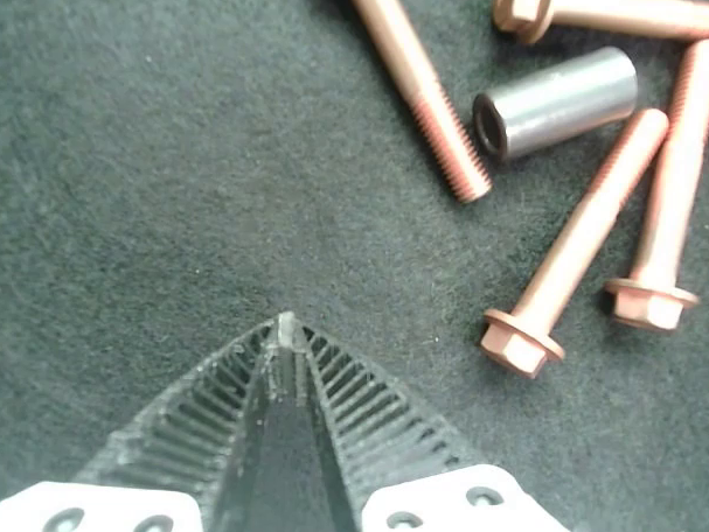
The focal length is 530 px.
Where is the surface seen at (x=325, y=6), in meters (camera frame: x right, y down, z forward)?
(-0.008, -0.072, 0.146)

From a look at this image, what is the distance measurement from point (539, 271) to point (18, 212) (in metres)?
0.141

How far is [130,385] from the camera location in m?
0.139

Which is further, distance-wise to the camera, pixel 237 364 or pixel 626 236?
pixel 626 236

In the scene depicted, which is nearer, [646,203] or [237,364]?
[237,364]

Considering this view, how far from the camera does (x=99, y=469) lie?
0.269 feet

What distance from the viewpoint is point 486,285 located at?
15.6 cm

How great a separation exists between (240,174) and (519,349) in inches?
3.48

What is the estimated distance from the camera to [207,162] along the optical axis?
14.1cm

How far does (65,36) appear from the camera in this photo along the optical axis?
0.447 feet

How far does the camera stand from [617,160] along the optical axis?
0.153 m

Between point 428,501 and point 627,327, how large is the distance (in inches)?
4.62

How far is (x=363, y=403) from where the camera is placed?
0.102m

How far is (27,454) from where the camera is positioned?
136 mm

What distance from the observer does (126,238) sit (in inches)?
5.45

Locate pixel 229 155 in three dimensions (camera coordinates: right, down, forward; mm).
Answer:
(-34, -30, 142)

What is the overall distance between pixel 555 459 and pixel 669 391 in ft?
0.138

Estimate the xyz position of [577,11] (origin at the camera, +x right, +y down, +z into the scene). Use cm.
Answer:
(6.1, -6.9, 14.6)

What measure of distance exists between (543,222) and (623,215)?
26 millimetres

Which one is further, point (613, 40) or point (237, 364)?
point (613, 40)

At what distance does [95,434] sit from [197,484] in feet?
0.235
